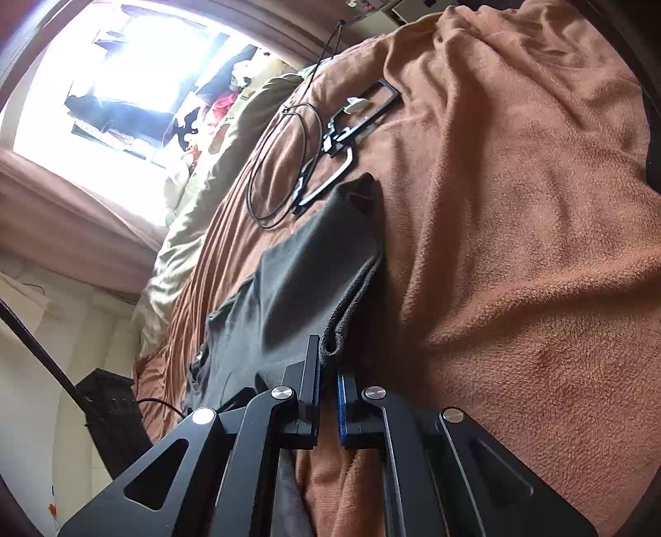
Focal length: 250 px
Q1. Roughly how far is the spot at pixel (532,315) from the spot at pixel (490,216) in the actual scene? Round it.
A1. approx. 2 inches

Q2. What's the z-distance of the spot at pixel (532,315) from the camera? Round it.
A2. approx. 3 inches

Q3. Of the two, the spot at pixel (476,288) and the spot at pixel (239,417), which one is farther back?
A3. the spot at pixel (476,288)

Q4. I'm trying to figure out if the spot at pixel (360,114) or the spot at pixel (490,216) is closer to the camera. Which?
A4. the spot at pixel (490,216)

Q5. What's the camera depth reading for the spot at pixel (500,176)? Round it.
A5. approx. 5 inches

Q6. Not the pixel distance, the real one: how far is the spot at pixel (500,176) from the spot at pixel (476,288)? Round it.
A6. approx. 3 inches

